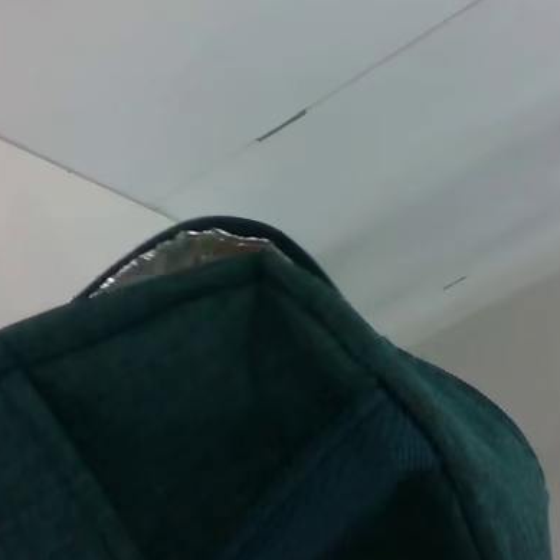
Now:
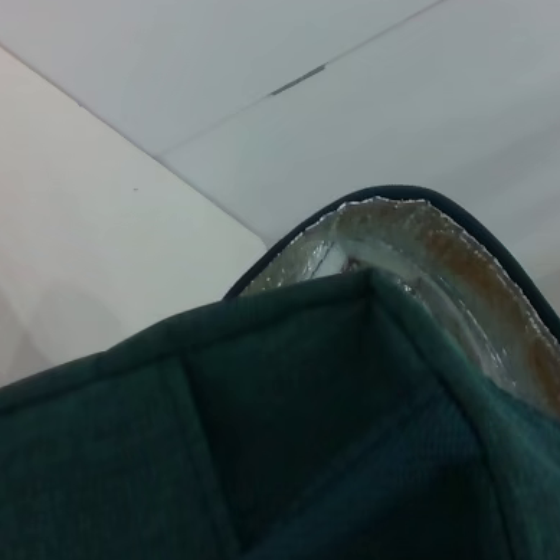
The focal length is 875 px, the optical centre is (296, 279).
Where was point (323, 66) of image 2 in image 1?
[305, 111]
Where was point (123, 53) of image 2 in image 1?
[105, 124]
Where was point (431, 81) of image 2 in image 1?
[415, 111]
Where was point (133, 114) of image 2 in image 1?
[123, 173]
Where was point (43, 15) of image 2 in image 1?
[24, 101]
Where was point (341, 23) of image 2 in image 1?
[316, 73]
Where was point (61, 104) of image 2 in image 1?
[51, 175]
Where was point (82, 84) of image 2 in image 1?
[70, 154]
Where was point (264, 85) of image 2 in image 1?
[248, 134]
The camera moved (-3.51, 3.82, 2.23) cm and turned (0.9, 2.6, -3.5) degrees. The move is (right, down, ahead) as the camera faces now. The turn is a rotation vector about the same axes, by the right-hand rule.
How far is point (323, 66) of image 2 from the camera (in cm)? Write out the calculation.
Same point in image 1: (305, 111)
Lens distortion: small
Corrected for the turn = (305, 111) rotated by (-0.9, -2.6, 3.5) degrees = (275, 125)
Disparity in y = 125 - 66 = 59 px
Pixels from centre = 125 - 279 = -154 px
Depth = (focal length × move down - pixels from centre × move ahead) / disparity = (875 × 3.82 - (-154) × 2.23) / 59 = (3342.5 - (-343.42)) / 59 = 3685.92 / 59 = 62.5 cm
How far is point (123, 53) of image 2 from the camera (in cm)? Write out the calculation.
Same point in image 1: (105, 124)
Lens distortion: small
Corrected for the turn = (105, 124) rotated by (-0.9, -2.6, 3.5) degrees = (73, 124)
Disparity in y = 124 - 53 = 71 px
Pixels from centre = 124 - 279 = -155 px
Depth = (focal length × move down - pixels from centre × move ahead) / disparity = (875 × 3.82 - (-155) × 2.23) / 71 = (3342.5 - (-345.65)) / 71 = 3688.15 / 71 = 51.9 cm
